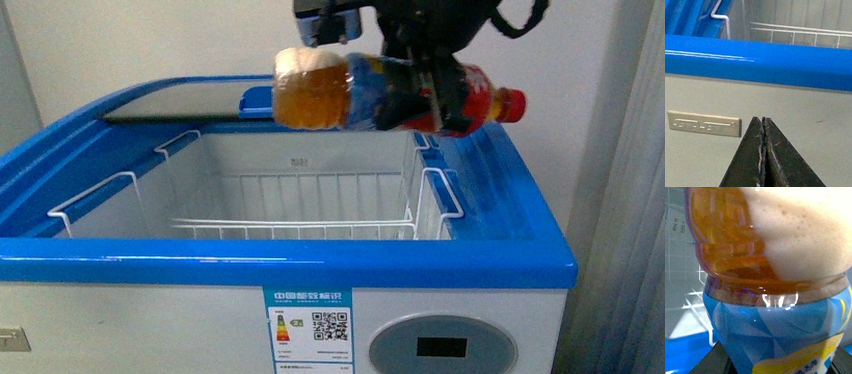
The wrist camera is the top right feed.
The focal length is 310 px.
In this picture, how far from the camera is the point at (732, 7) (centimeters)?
Approximately 38.5 centimeters.
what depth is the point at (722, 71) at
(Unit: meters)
Approximately 0.241 meters.
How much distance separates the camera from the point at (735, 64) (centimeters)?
Approximately 23.6 centimeters.
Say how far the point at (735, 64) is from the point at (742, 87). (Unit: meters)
Approximately 0.024 meters.
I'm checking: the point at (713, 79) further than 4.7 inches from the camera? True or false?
True.
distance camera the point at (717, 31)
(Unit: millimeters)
Approximately 327 millimeters.
